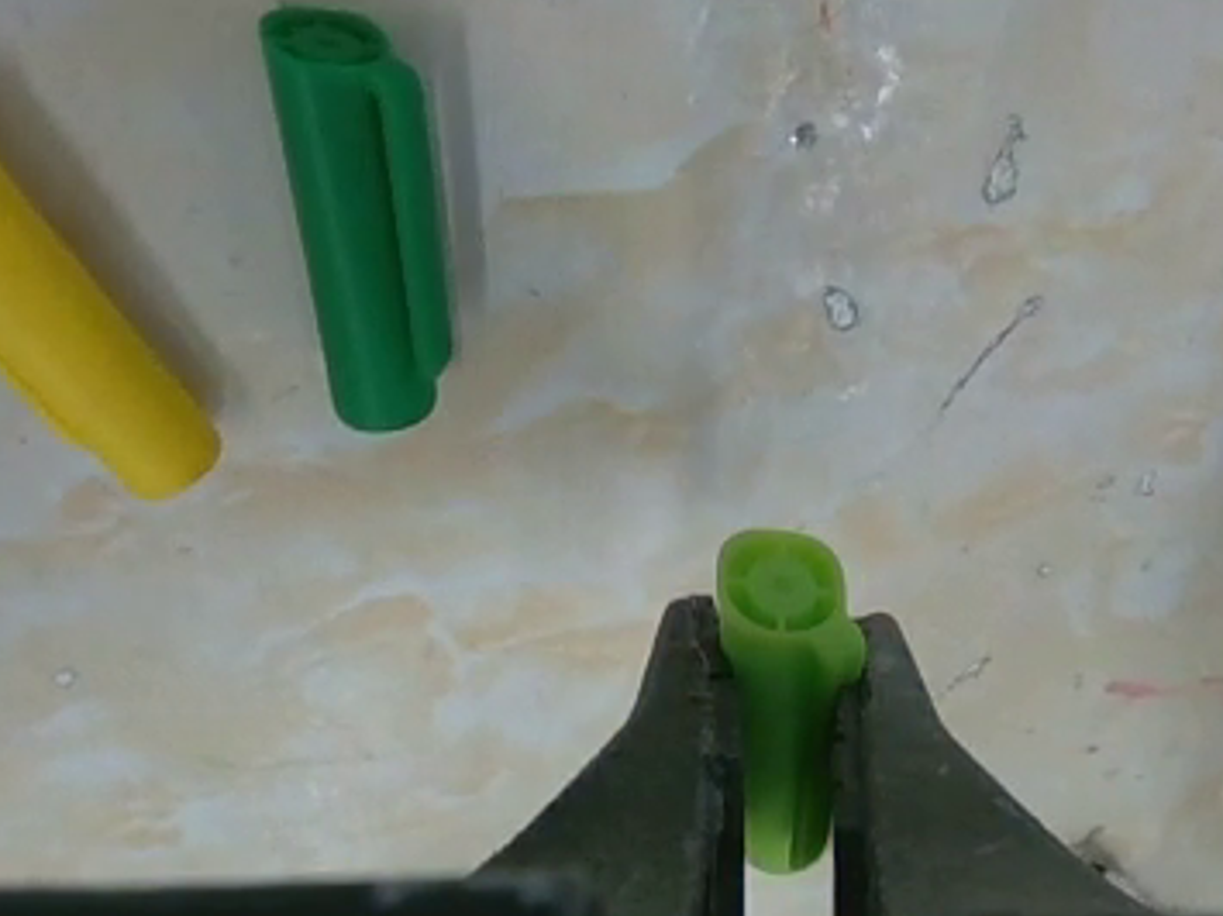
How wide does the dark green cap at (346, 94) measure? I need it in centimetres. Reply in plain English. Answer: The dark green cap at (346, 94) is roughly 1.3 cm across.
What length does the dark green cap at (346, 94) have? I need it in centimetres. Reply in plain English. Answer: Based on the photo, the length of the dark green cap at (346, 94) is estimated at 4.1 cm.
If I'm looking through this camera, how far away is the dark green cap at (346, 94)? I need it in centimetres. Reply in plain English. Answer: The camera is separated from the dark green cap at (346, 94) by 12.2 cm.
